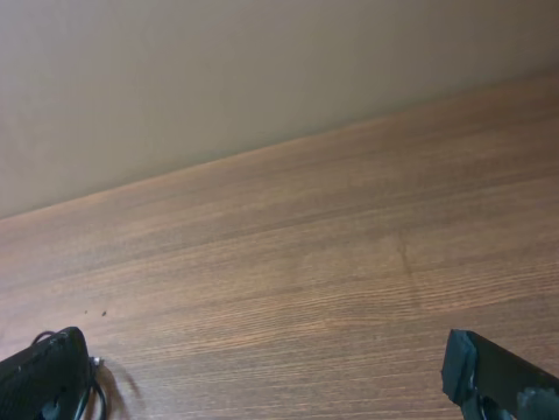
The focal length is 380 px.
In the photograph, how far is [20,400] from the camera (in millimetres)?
69

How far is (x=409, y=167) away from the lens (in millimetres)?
455

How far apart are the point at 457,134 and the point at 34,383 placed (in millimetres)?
510

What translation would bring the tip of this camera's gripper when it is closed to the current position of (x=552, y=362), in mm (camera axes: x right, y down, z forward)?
(171, 59, 140)

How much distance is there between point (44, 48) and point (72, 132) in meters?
0.133

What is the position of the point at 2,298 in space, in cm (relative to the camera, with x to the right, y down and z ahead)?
(-35.7, 11.4, 47.6)

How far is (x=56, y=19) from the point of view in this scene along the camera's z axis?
526 millimetres

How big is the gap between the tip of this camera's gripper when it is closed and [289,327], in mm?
227

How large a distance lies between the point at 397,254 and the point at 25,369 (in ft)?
1.036

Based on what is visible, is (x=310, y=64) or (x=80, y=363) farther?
(x=310, y=64)

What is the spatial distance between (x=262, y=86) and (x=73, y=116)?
1.027 ft

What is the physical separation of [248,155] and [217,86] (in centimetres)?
11.7

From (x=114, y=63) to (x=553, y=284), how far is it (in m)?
0.599

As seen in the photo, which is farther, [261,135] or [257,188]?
[261,135]

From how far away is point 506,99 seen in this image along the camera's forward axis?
1.719ft

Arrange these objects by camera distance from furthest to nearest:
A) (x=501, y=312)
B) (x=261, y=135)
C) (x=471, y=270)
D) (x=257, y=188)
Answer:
(x=261, y=135), (x=257, y=188), (x=471, y=270), (x=501, y=312)

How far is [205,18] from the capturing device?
20.86 inches

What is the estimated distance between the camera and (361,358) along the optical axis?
27.2 centimetres

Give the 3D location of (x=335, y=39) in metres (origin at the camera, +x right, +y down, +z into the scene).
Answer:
(0.082, -0.248, 0.549)

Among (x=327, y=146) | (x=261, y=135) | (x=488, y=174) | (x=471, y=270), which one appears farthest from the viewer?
(x=261, y=135)

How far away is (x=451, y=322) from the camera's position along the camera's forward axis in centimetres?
27.6

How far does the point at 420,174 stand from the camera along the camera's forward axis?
436mm

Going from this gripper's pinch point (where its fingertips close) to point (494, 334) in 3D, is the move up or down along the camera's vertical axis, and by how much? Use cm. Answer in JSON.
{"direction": "down", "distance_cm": 5.0}

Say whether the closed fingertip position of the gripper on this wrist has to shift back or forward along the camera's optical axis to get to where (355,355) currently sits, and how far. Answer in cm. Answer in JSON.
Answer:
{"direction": "forward", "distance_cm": 18.1}

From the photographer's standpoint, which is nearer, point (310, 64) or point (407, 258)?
point (407, 258)

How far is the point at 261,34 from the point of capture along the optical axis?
0.543 metres

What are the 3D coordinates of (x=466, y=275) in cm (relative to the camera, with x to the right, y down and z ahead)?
(15.0, 5.3, 30.6)
